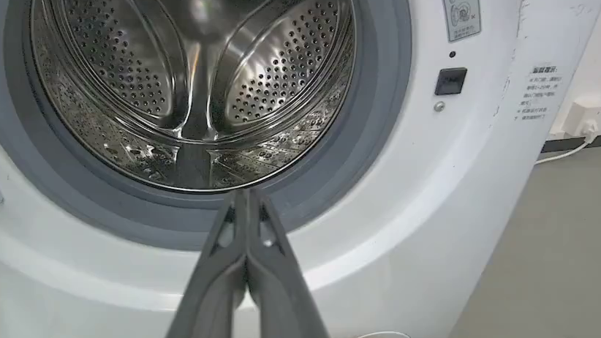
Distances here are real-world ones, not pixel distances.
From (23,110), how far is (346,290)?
14.47 inches

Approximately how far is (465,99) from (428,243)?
155 mm

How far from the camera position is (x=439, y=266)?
421mm

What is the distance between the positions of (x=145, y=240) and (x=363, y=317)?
282 mm

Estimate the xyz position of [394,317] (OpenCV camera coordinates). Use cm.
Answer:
(11.7, 19.0, 46.7)

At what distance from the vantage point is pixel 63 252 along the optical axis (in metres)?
0.33

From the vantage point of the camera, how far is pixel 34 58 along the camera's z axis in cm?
29.3

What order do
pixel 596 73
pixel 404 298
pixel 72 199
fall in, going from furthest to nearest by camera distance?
pixel 596 73 > pixel 404 298 > pixel 72 199

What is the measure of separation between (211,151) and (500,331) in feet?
1.92

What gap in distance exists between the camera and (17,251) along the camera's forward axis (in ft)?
1.03

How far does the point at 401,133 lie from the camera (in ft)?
1.10

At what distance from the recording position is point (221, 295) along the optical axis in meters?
0.07

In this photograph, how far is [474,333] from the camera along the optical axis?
0.64m

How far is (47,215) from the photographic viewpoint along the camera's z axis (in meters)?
0.31

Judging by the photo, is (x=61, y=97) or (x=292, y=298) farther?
(x=61, y=97)

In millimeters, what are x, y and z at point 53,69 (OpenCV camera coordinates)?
(-254, -102, 337)

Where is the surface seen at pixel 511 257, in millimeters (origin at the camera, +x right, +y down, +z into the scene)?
(434, 185, 790)

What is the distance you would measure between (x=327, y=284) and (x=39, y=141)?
0.32 metres

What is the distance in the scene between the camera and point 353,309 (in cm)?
43.8

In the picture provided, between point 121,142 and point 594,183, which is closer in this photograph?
point 121,142

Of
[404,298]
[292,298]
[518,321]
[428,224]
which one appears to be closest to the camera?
[292,298]

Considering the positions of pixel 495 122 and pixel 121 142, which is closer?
pixel 495 122

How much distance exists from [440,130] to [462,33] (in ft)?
0.28
